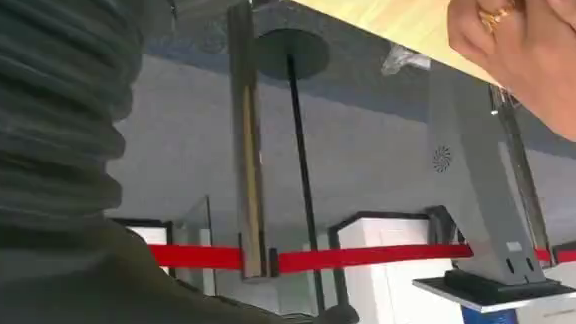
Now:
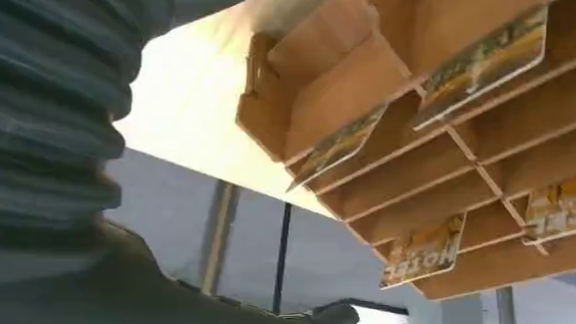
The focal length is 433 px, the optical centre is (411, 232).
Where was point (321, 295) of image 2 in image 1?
[334, 213]
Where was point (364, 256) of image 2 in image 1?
[372, 163]
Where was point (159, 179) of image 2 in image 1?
[155, 112]
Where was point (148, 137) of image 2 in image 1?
out of view
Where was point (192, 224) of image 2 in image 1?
[197, 157]
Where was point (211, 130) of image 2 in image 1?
out of view
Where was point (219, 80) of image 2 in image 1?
out of view
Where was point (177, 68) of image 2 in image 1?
out of view
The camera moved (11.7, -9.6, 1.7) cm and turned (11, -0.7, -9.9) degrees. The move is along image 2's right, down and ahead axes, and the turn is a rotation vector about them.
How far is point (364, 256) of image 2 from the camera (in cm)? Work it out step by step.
In image 1: (372, 163)
Lens distortion: small
Without the rotation = (372, 163) rotated by (-11, 0.7, 9.9) degrees = (383, 241)
Disparity in x = 383 - 364 = 19 px
Pixels from centre = 383 - 411 = -28 px
Depth = (focal length × move right - pixels from centre × move ahead) / disparity = (433 × 11.7 - (-28) × 1.7) / 19 = (5066.1 - (-47.6)) / 19 = 5113.7 / 19 = 269.1 cm
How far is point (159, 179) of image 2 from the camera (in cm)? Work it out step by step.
In image 1: (155, 112)
Lens distortion: small
Without the rotation = (155, 112) rotated by (-11, 0.7, 9.9) degrees = (189, 159)
Disparity in x = 189 - 159 = 30 px
Pixels from centre = 189 - 411 = -222 px
Depth = (focal length × move right - pixels from centre × move ahead) / disparity = (433 × 11.7 - (-222) × 1.7) / 30 = (5066.1 - (-377.4)) / 30 = 5443.5 / 30 = 181.4 cm
